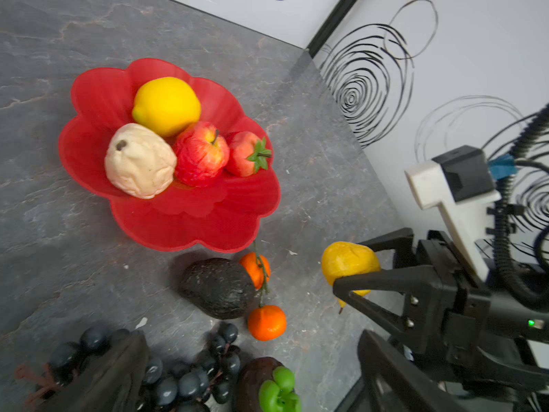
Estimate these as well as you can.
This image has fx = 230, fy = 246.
Has the point at column 438, row 343 got more than 30 centimetres of space between it and the camera? Answer yes or no.
=> no
Identify the one closer to the camera: the point at column 67, row 224 or the point at column 468, row 294. Answer in a sentence.
=> The nearer to the camera, of the point at column 67, row 224 and the point at column 468, row 294, is the point at column 468, row 294.
What's the depth to the point at column 32, row 217 (cm)? Roughly is fine. Answer in a sentence.
=> Judging by eye, the point at column 32, row 217 is 19 centimetres from the camera.
how far away is the wrinkled yellow pear-like fruit seen at column 349, row 260 from the camera in this shot
Report lengths in cm. Roughly is fine. Answer in a sentence.
=> From the viewpoint of this photo, the wrinkled yellow pear-like fruit seen at column 349, row 260 is 23 centimetres away.
Depth to the point at column 383, row 238, please. Report lengths in cm. Roughly is fine. Answer in a sentence.
=> The distance between the lens and the point at column 383, row 238 is 26 centimetres.
